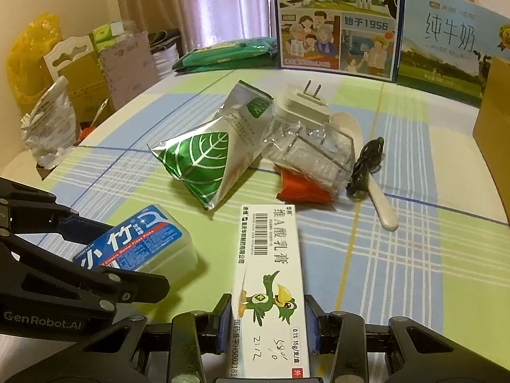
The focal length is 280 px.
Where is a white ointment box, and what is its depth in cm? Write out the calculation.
Location: (267, 256)
Opposite edges: (232, 292), (303, 291)
Span in pixels = sqrt((303 - 232)^2 + (292 - 291)^2) = 71 px
Physical span: about 3.5 cm
Depth = focal length * physical span / span in pixels = 280 * 3.5 / 71 = 13.8 cm
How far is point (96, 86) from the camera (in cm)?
85.1
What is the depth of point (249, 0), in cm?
105.2
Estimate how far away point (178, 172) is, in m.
0.232
